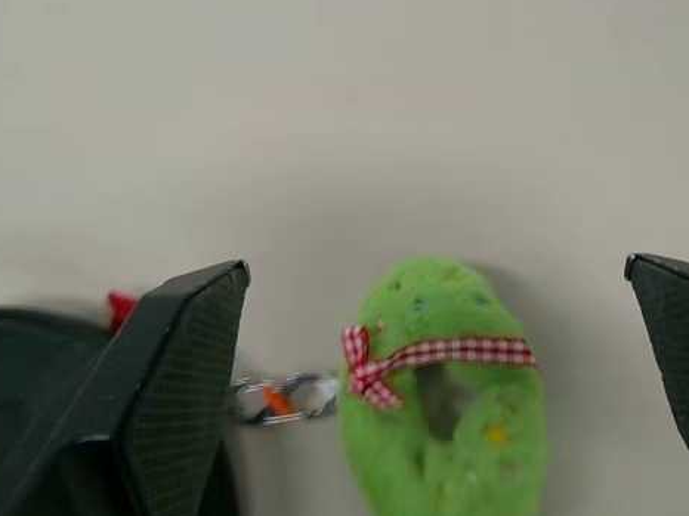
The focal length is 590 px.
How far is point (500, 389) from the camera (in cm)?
15.7
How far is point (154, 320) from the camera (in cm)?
7.5
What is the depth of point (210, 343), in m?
0.09
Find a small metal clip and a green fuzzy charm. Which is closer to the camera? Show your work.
Small metal clip: pixel (320, 382), depth: about 18.4 cm
Green fuzzy charm: pixel (448, 463), depth: about 15.0 cm
Comparison: 15.0 < 18.4
Closer to the camera: green fuzzy charm
